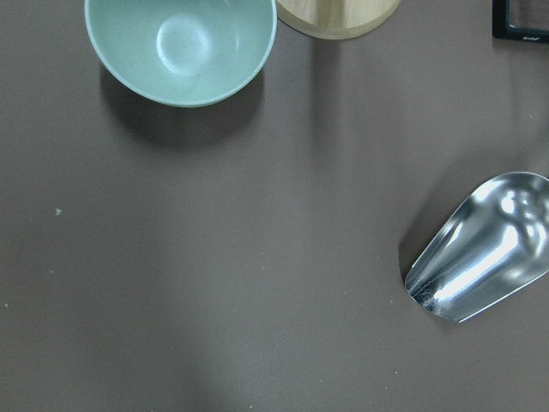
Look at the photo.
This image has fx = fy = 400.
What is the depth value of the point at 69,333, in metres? 0.322 metres.
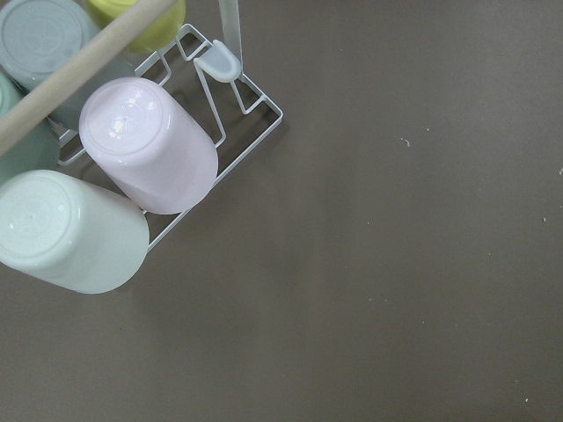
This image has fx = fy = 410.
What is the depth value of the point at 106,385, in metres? 0.363 metres.
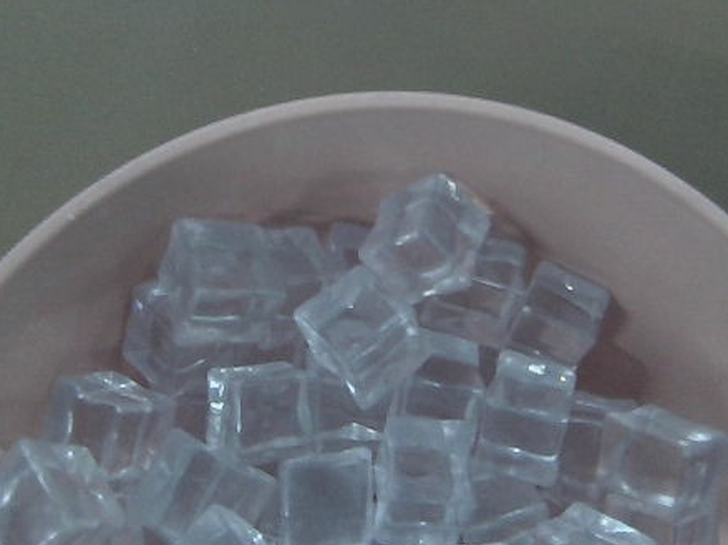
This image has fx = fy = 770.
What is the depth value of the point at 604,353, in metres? 0.207 metres.
